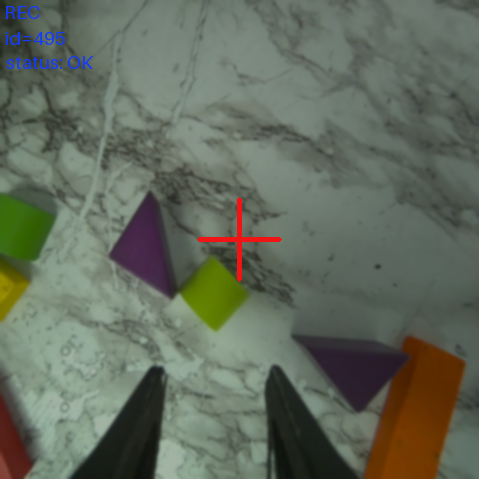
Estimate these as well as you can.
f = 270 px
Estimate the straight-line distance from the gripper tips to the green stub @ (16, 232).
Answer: ~14.5 centimetres
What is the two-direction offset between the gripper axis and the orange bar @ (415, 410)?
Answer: 11.5 centimetres to the right / 6.8 centimetres down
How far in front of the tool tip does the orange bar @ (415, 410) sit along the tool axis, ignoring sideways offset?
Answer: ~3.5 centimetres
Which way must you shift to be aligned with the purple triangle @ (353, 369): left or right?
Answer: Right
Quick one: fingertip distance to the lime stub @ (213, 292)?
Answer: ~6.4 centimetres
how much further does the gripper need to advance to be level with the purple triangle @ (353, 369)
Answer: ~3.6 centimetres
